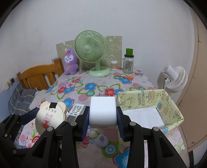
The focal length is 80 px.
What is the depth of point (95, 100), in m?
0.118
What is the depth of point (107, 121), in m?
0.098
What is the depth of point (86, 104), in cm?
35.1
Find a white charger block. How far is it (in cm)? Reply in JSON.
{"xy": [102, 111], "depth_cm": 10.7}
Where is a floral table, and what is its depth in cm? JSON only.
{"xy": [90, 152], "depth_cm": 18.0}
